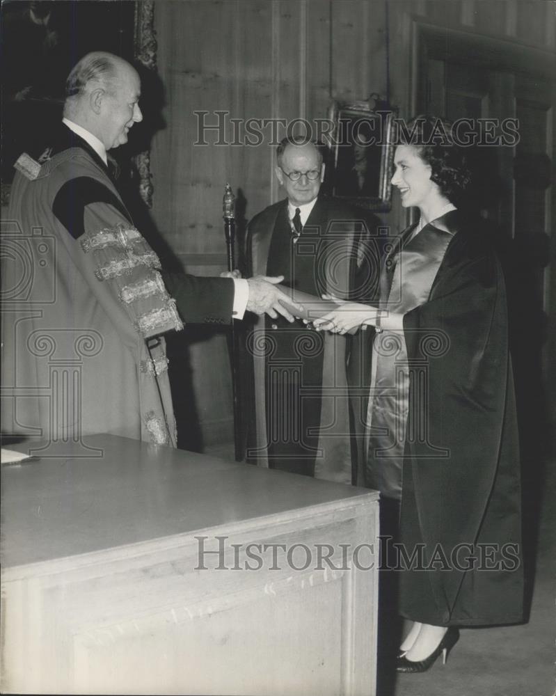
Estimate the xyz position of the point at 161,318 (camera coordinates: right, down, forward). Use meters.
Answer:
(-0.38, -0.10, 2.62)

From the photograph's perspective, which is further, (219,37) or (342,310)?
(219,37)

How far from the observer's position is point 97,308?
2721mm

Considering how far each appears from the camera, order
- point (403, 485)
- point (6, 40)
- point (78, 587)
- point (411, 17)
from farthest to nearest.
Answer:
point (411, 17)
point (6, 40)
point (403, 485)
point (78, 587)

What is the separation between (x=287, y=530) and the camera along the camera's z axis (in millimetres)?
1453

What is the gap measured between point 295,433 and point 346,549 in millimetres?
2626

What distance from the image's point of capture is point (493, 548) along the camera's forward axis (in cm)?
281

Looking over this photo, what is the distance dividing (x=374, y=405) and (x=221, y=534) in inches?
74.0

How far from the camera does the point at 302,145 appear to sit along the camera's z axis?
12.6 ft

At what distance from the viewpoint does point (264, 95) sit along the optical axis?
4.89m

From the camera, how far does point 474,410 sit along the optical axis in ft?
9.06

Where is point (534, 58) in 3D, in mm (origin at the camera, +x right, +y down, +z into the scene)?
(2113, -2380, 6645)

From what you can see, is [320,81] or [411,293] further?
[320,81]

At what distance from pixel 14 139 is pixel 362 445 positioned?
219 cm

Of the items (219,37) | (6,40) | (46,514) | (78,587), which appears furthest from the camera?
(219,37)

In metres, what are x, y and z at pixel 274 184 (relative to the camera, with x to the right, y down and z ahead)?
(-0.02, -1.00, 4.97)

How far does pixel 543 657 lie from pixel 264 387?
1.87 meters

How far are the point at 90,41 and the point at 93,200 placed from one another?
5.99 feet

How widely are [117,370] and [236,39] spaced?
109 inches

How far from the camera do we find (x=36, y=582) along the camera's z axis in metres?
1.17

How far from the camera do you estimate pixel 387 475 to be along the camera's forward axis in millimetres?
3115

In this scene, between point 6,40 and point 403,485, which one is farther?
point 6,40

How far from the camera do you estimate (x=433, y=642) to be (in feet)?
9.41
